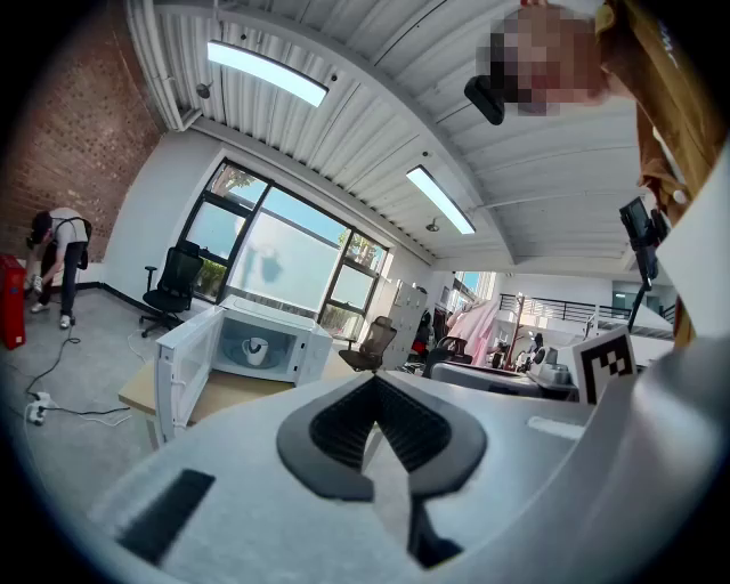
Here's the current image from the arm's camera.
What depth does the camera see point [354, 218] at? About 2.88 m
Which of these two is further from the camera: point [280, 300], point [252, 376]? Point [280, 300]
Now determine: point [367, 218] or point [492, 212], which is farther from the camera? Point [367, 218]
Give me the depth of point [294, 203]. About 2.58 m
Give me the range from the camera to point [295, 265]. About 2.72 m
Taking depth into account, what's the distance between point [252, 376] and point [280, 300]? About 2.32 m
